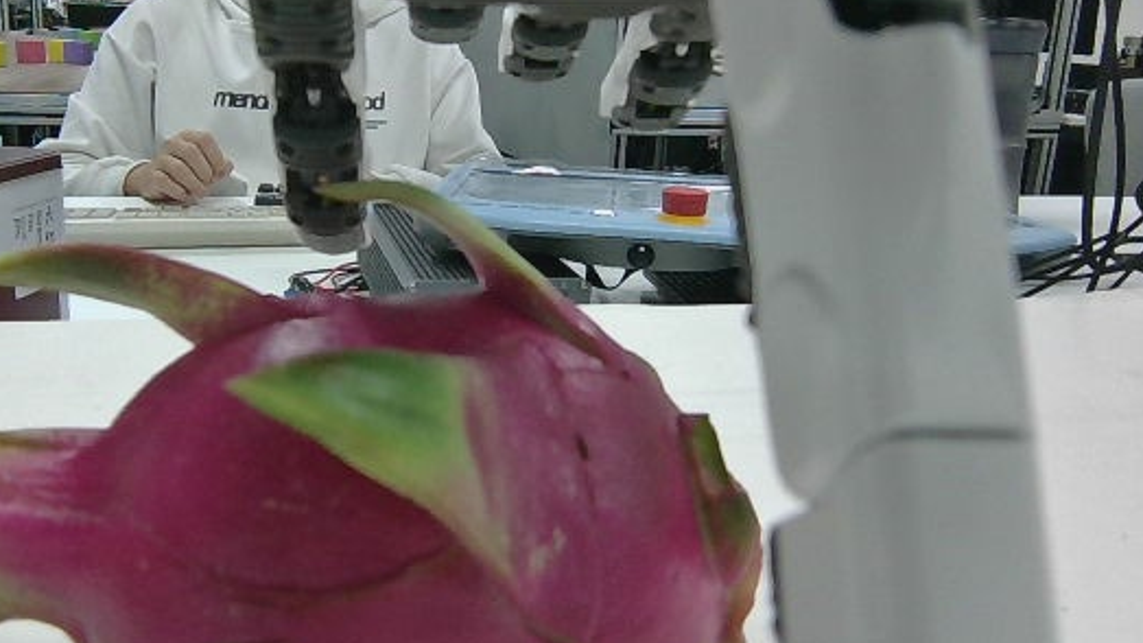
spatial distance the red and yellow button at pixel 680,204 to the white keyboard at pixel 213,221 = 18.5 inches.
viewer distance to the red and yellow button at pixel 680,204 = 25.3 inches.
